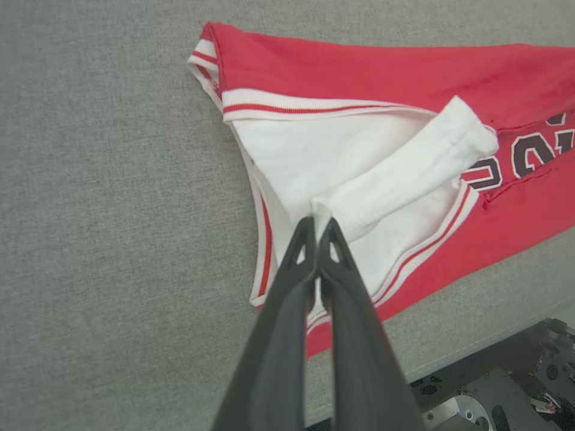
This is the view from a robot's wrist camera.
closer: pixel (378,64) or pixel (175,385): Pixel (175,385)
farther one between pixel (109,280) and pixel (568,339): Pixel (568,339)
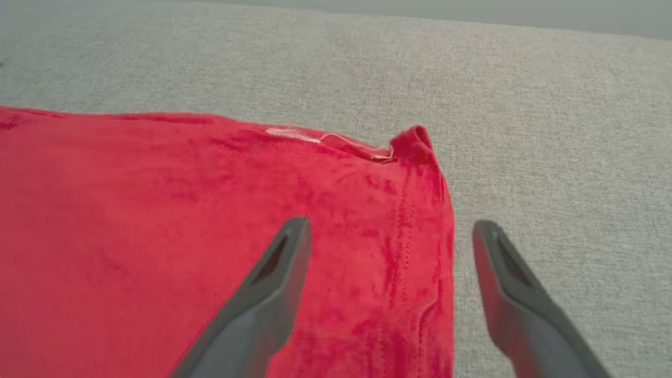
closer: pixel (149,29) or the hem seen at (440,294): The hem seen at (440,294)
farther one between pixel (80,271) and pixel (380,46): Pixel (380,46)
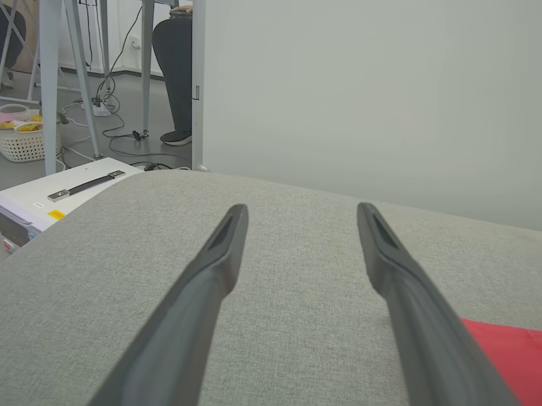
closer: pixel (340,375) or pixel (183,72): Pixel (340,375)
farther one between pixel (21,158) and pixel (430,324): Pixel (21,158)
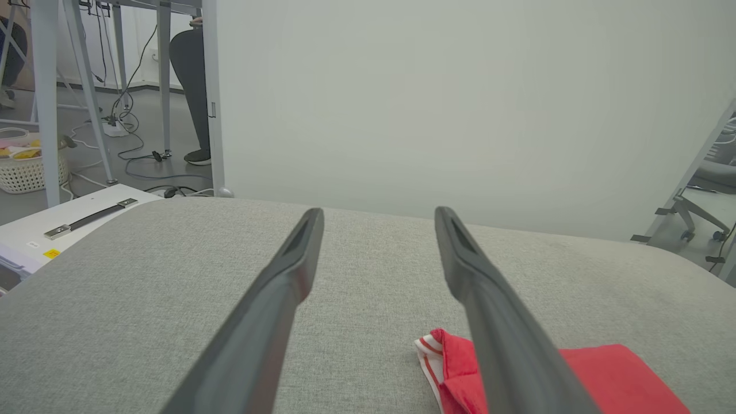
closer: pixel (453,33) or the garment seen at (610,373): The garment seen at (610,373)
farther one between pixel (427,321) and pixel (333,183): Pixel (333,183)
